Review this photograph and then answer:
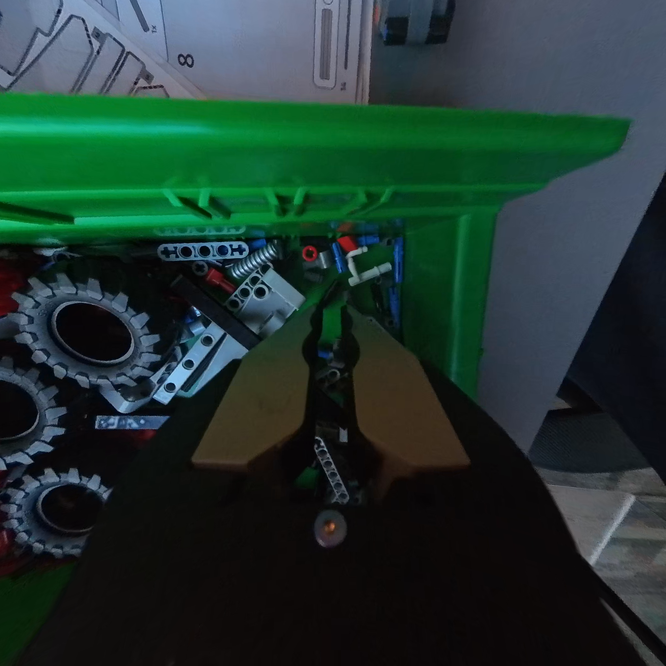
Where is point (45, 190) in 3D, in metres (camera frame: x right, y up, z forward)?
(-0.063, 0.031, 0.061)

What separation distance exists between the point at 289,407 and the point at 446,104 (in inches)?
6.44

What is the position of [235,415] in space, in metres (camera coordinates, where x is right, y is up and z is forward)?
(-0.026, -0.022, 0.075)

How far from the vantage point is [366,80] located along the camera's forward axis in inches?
5.17

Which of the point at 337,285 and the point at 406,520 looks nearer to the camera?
the point at 406,520

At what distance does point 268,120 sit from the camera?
4.5 cm

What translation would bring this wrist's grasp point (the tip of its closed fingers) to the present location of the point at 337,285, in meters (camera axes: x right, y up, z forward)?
(0.003, 0.011, -0.002)

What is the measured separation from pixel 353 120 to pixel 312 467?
179 millimetres

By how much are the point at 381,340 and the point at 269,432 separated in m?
0.053

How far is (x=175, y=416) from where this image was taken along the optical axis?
0.247 ft

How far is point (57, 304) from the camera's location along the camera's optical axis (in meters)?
0.104

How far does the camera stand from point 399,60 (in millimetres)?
131

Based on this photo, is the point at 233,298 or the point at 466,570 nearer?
the point at 466,570

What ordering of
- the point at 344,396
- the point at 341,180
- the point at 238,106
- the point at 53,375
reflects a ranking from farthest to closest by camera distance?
the point at 344,396 → the point at 53,375 → the point at 341,180 → the point at 238,106

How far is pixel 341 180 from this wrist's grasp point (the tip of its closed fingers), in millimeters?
88

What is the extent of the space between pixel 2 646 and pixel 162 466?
0.194 meters

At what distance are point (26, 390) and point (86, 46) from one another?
14.3cm

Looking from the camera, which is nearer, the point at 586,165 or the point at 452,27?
the point at 586,165

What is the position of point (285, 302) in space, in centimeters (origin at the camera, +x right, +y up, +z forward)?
(-2.5, 1.6, 14.4)

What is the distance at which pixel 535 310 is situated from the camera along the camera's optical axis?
18.0cm

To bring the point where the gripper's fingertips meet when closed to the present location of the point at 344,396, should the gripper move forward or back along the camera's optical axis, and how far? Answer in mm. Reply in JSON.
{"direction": "forward", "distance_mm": 19}

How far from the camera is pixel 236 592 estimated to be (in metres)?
0.043

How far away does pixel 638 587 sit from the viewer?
1.639 metres

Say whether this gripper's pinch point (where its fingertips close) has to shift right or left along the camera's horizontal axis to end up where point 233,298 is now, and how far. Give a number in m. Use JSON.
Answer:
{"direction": "left", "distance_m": 0.049}

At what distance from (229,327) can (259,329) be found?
1.6 cm

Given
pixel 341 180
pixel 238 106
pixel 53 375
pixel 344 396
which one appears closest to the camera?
pixel 238 106

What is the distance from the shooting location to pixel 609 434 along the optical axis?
0.332 meters
